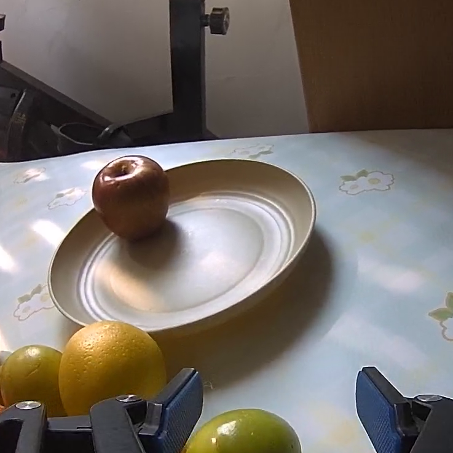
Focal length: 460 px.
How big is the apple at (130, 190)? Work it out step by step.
Actual size ≈ 6.6 cm
Edges: (130, 155), (130, 240)
Size in pixels = 240 − 155 = 85 px
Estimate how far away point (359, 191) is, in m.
0.37
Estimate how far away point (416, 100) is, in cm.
46.0
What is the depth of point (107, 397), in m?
0.20
